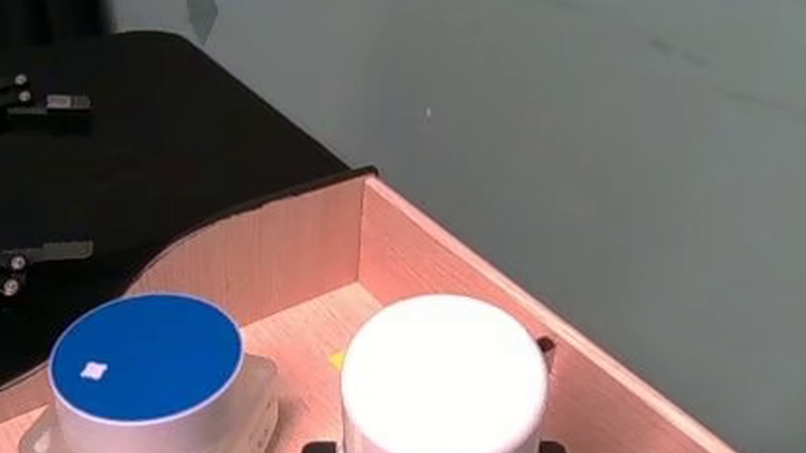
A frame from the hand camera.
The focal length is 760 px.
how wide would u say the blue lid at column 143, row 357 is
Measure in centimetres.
5.1

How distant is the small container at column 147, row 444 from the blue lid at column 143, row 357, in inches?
1.0

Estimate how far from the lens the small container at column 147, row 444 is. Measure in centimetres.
19.9

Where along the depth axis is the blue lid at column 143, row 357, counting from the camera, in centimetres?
21.4

